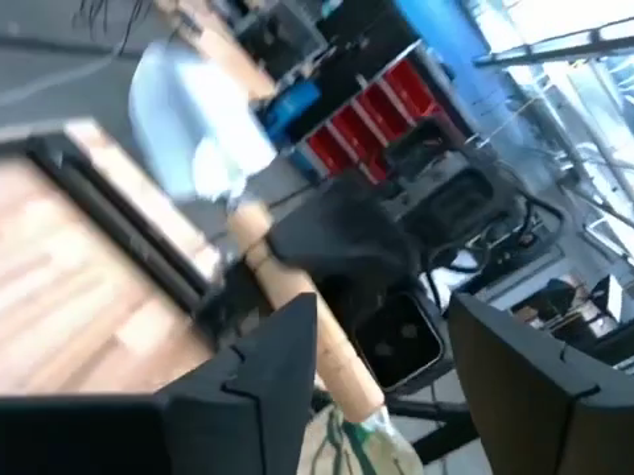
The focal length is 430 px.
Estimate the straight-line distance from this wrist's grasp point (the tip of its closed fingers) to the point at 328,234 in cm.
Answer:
8.3

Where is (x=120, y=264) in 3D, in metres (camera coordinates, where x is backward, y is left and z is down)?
(-0.603, 0.268, 0.037)

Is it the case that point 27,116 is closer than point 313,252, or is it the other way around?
point 313,252

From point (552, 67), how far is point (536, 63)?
0.223m

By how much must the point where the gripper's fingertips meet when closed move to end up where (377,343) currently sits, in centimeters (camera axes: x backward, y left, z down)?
(-12.8, -1.6, 3.9)

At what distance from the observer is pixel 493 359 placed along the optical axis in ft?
0.255

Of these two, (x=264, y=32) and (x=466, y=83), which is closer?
(x=264, y=32)

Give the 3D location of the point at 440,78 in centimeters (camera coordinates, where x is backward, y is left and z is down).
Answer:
(-393.2, -115.8, -149.0)

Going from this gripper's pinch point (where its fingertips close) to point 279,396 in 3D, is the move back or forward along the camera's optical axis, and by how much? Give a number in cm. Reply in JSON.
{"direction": "back", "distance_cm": 3.8}

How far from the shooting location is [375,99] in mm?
3928

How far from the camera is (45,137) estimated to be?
61.0 centimetres

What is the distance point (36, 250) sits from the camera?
0.515 m

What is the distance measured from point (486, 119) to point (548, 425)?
5.090 meters

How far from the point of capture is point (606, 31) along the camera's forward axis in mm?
3446

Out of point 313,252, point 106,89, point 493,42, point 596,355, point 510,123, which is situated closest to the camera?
point 313,252

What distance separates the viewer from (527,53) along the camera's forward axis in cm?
423.2

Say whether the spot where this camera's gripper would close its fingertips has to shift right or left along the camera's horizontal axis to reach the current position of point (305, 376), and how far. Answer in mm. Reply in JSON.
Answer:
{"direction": "left", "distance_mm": 20}

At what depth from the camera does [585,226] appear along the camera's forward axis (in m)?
4.974

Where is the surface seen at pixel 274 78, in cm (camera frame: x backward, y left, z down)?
(-263.0, 25.7, -96.8)

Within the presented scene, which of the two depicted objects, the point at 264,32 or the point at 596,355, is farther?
the point at 264,32

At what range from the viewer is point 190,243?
0.753m

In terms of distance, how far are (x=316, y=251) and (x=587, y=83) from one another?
4.994 m

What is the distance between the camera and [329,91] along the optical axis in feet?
12.718

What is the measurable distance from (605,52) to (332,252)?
437.5cm

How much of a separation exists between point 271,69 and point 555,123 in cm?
353.8

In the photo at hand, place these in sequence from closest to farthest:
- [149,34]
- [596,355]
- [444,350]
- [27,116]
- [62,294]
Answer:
[444,350], [62,294], [596,355], [27,116], [149,34]

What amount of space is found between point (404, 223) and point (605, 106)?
16.226 ft
